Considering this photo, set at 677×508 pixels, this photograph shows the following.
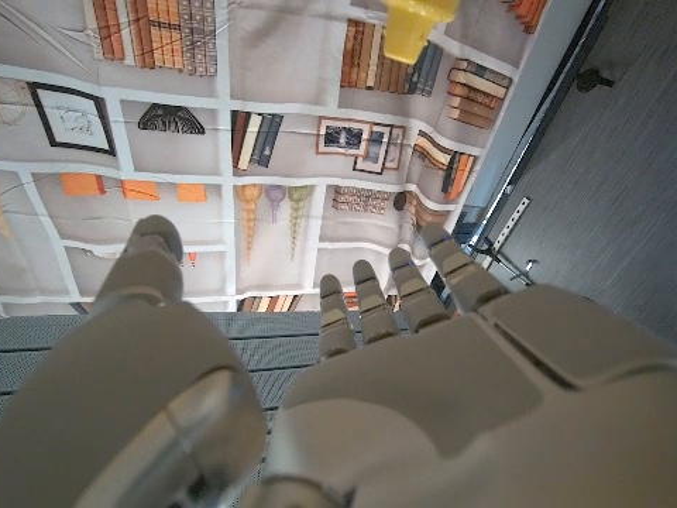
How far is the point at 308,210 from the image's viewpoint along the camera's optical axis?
0.755 meters

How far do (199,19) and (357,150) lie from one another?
0.357 metres

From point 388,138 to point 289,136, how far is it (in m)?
0.222

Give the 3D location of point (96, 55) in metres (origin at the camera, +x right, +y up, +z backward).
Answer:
(-0.384, 0.289, -0.500)

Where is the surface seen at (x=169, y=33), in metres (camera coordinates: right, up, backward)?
(-0.274, 0.329, -0.514)

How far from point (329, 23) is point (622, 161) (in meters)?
1.357

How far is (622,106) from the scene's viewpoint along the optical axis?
1289 mm

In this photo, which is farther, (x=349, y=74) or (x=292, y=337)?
(x=292, y=337)

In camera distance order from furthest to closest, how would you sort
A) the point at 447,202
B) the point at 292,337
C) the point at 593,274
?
the point at 292,337
the point at 593,274
the point at 447,202

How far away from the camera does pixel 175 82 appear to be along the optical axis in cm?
55.0

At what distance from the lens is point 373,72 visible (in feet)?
2.073

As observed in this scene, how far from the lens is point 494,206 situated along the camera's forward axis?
180.6 centimetres

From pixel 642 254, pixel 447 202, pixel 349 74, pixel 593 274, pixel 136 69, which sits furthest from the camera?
pixel 593 274

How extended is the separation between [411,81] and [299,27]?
0.807ft

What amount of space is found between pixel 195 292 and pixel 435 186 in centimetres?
64.8

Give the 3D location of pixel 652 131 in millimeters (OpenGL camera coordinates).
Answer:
(1173, 418, -1199)

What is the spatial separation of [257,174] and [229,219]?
119mm

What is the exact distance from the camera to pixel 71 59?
1.632ft

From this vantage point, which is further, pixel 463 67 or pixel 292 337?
pixel 292 337

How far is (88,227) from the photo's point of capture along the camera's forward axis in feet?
2.094

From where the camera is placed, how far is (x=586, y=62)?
1.422 m

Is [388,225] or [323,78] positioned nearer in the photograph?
[323,78]

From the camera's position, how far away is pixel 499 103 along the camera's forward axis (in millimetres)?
699
